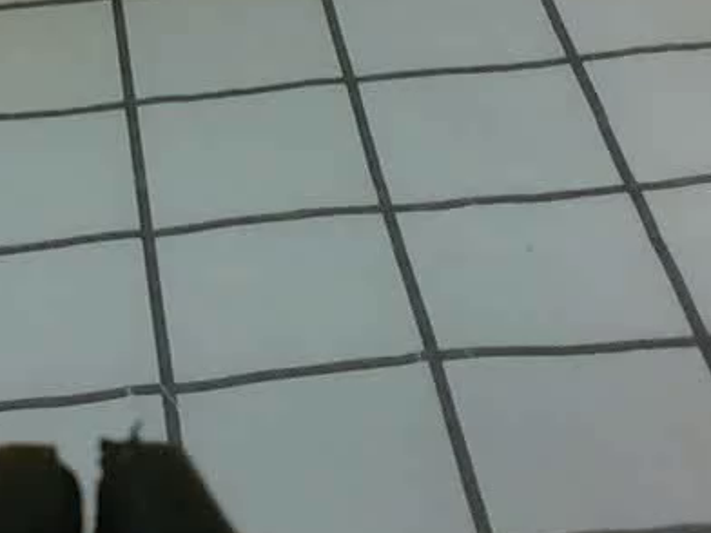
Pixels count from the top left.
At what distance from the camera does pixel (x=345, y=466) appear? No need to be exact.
28cm
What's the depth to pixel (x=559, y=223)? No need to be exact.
32cm
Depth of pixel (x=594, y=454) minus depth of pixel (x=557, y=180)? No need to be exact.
-5cm
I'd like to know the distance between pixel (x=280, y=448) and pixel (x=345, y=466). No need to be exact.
1cm
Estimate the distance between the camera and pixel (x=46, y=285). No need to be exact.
31cm
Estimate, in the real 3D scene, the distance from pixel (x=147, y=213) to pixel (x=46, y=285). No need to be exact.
3cm
